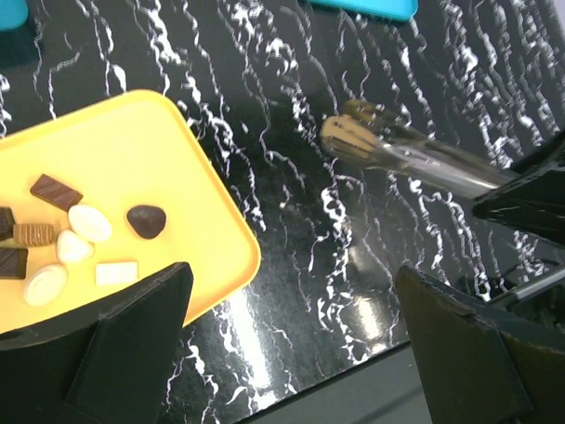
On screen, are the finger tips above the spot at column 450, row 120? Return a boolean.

false

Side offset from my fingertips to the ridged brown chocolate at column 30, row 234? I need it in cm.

22.1 cm to the left

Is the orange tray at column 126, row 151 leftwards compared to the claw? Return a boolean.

true

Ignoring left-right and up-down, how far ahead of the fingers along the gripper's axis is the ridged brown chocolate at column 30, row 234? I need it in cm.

10.4 cm

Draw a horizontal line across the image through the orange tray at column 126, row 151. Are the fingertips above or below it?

below

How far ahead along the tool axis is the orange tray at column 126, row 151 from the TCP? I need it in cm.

20.0 cm

